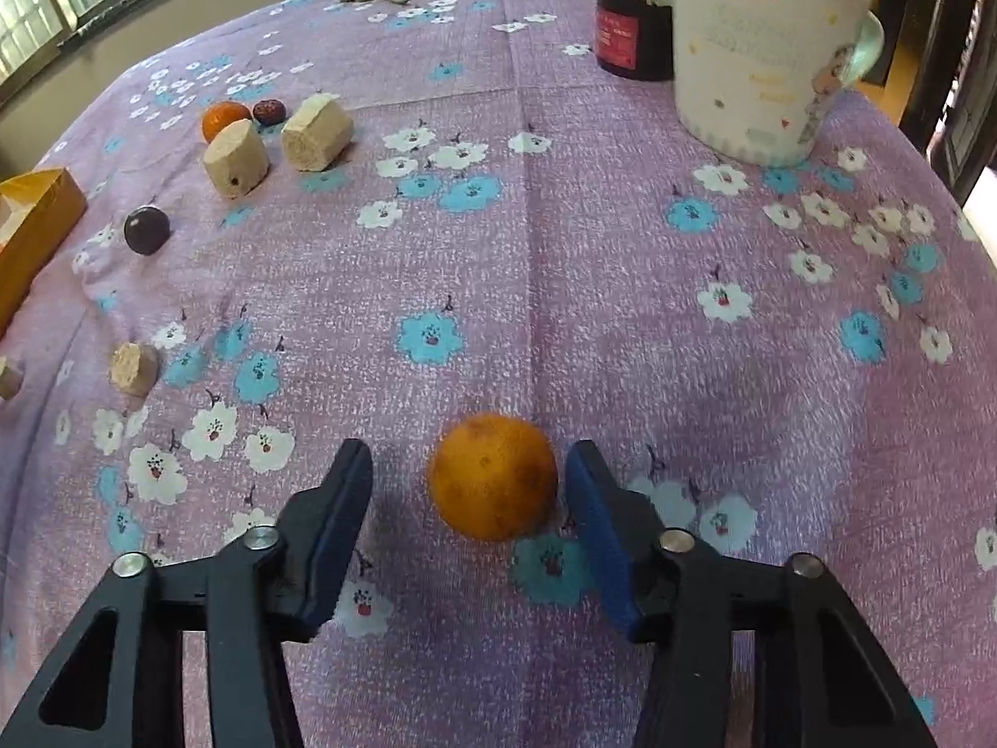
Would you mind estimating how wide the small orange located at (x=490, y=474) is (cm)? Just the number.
3.1
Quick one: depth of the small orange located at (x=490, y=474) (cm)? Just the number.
10.2
